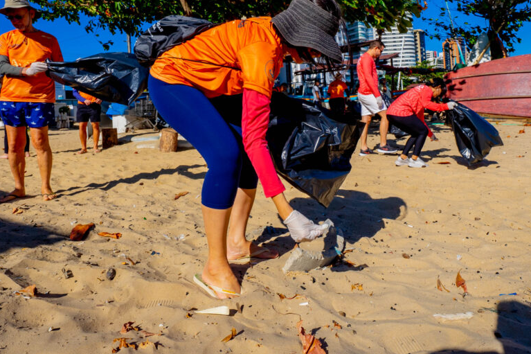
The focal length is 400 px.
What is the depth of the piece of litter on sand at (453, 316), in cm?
200.0
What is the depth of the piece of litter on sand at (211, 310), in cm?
188.3
